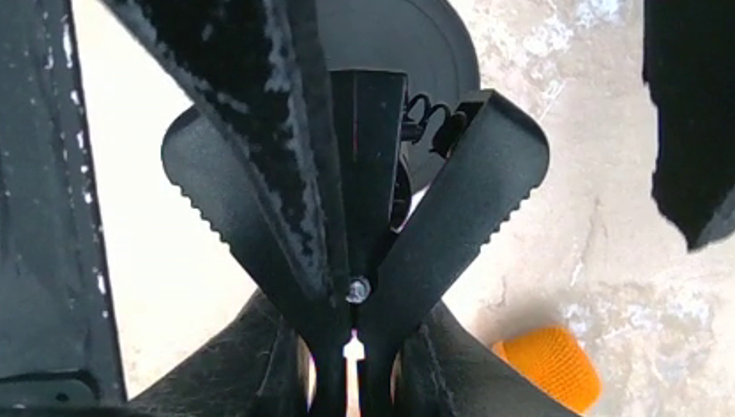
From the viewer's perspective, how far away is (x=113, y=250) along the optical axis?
0.369m

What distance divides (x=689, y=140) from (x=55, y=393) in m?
0.359

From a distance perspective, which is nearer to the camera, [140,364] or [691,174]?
[691,174]

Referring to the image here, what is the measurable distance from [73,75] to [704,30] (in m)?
0.315

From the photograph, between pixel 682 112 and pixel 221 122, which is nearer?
pixel 221 122

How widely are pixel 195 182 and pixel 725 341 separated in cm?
35.7

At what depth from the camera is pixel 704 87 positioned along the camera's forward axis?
0.083 metres

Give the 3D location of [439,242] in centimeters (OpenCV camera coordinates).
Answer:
(1.0, 0.5, 10.7)

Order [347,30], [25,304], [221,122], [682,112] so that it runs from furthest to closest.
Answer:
[25,304] > [347,30] > [682,112] > [221,122]

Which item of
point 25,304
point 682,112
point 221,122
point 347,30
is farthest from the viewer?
point 25,304

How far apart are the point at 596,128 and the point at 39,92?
256mm

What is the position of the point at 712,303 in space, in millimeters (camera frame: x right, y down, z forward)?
(171, 47, 382)

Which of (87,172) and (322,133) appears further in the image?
(87,172)

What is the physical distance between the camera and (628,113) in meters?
0.356

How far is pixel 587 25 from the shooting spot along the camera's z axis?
13.56 inches

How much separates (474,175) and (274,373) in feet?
0.123

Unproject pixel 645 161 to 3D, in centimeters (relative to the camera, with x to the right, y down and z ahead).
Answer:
(13.1, -2.2, 36.2)

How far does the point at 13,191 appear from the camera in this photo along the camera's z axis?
1.167 feet

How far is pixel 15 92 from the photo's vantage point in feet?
1.129

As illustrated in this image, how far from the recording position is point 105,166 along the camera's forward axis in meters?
0.358

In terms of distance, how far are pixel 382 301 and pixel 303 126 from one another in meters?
0.048

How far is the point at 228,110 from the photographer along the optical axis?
61 millimetres

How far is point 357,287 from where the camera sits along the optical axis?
109 millimetres
